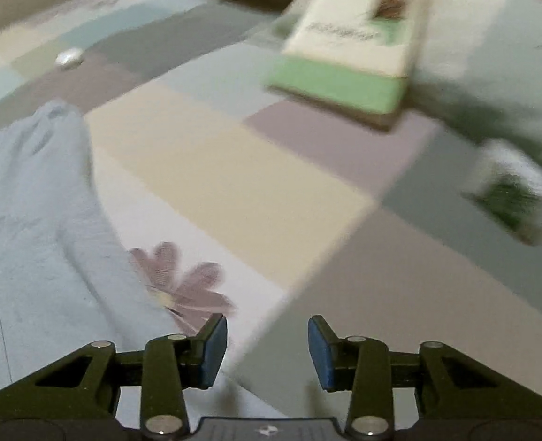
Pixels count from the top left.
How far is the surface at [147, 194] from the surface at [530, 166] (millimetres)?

Approximately 358 mm.

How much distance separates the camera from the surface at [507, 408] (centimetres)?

Approximately 4.9 cm.

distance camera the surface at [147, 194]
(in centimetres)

Approximately 30.0 cm.

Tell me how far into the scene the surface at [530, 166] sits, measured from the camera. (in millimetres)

Approximately 259 mm.

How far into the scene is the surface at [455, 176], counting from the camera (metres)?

Approximately 0.334 m.

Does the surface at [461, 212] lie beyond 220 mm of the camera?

Yes.

